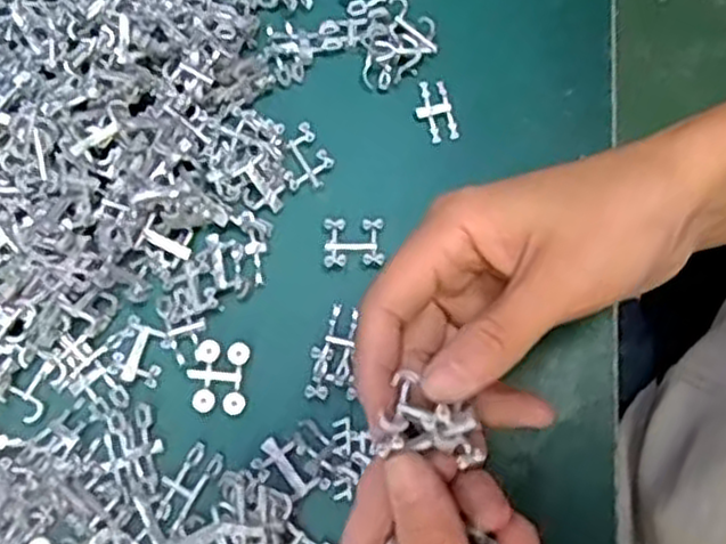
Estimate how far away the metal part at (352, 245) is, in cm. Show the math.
Opposite edges: (323, 255), (384, 255)
Actual span ~ 2.7 cm
Span in pixels = 384 - 323 = 61 px
Focal length ~ 840 px
Depth = focal length * actual span / span in pixels = 840 * 2.7 / 61 = 37.2 cm
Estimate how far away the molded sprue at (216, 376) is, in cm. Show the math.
Opposite edges: (207, 339), (207, 414)
Actual span ~ 3.1 cm
Span in pixels = 414 - 339 = 75 px
Depth = focal length * actual span / span in pixels = 840 * 3.1 / 75 = 34.7 cm
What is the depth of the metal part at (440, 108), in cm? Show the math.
Opposite edges: (423, 80), (440, 143)
Actual span ~ 3.0 cm
Span in pixels = sqrt((440 - 423)**2 + (143 - 80)**2) = 65 px
Depth = focal length * actual span / span in pixels = 840 * 3.0 / 65 = 38.8 cm
